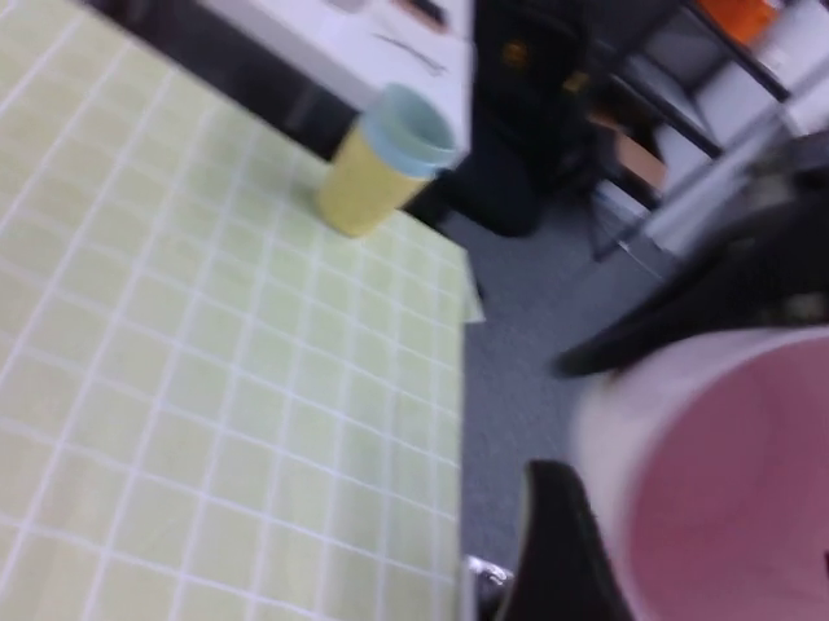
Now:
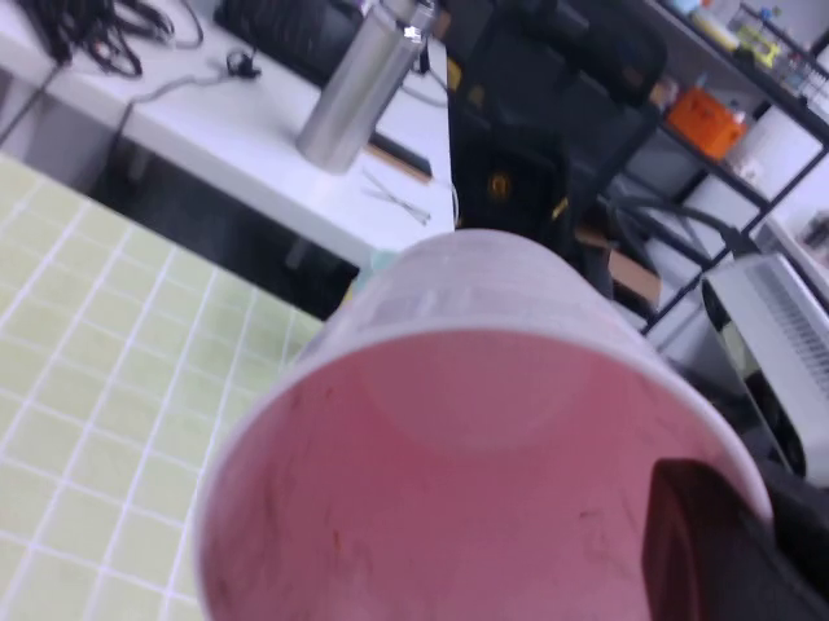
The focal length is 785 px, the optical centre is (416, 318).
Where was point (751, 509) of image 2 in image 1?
on the gripper
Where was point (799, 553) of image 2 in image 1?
on the gripper
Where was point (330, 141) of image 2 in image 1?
out of view
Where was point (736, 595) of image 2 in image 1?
on the gripper
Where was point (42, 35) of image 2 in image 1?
out of view
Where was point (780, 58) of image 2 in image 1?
out of view
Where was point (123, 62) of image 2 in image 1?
out of view
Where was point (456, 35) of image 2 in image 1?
out of view
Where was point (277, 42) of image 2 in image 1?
out of view
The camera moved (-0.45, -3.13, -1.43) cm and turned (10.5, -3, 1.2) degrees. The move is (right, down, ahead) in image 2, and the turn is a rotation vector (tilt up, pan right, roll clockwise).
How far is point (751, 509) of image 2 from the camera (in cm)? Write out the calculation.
Same point in image 1: it moves with the camera, so can't triangulate
Estimated depth ≈ 9.8 cm
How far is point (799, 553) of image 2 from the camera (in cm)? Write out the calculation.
Same point in image 1: it moves with the camera, so can't triangulate
Estimated depth ≈ 9.5 cm
